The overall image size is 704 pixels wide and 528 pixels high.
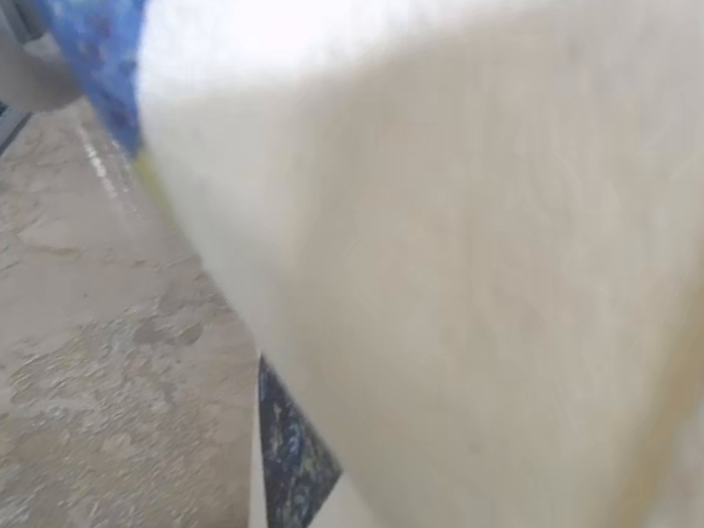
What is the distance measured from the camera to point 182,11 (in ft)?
0.236

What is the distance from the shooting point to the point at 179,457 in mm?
201

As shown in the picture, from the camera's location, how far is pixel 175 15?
0.073 metres

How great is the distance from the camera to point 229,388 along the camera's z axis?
0.714 ft

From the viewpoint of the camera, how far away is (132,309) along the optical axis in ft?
0.815

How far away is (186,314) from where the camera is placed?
243mm
